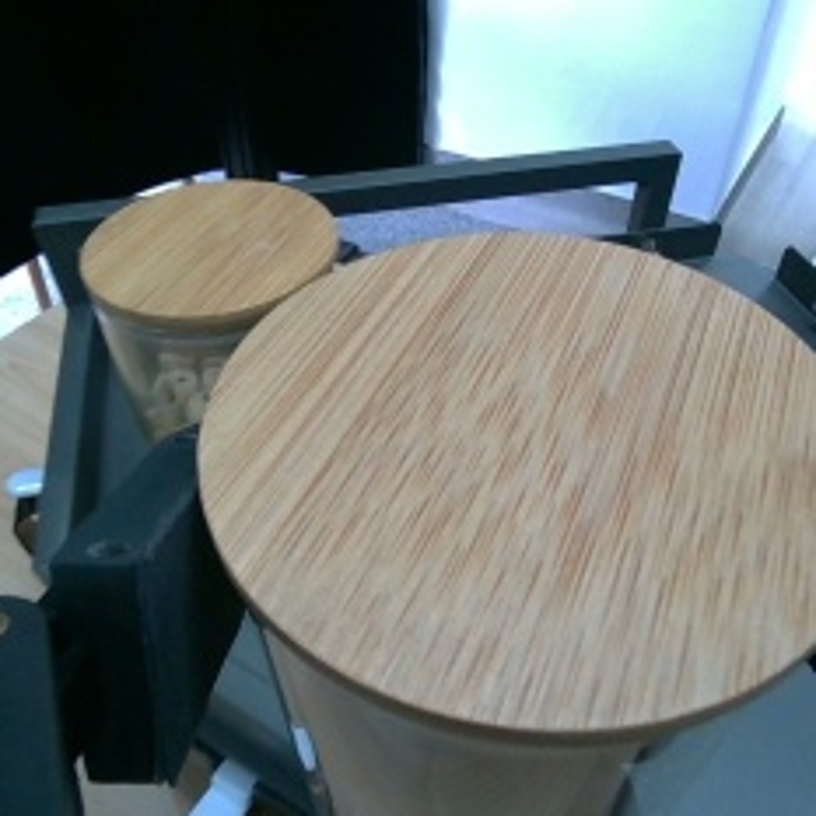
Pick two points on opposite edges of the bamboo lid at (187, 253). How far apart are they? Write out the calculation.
Real size ≈ 6.2 cm
Opposite edges: (82, 253), (334, 253)
Apparent size = 334 - 82 = 252 px
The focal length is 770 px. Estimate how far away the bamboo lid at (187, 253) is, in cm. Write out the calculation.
Depth = focal length * real size / apparent size = 770 * 6.2 / 252 = 18.9 cm
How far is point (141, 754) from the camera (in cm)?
6.7
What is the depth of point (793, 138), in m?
2.27
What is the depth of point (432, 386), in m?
0.06
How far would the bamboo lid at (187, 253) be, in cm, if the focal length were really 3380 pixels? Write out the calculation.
Depth = focal length * real size / apparent size = 3380 * 6.2 / 252 = 83.2 cm
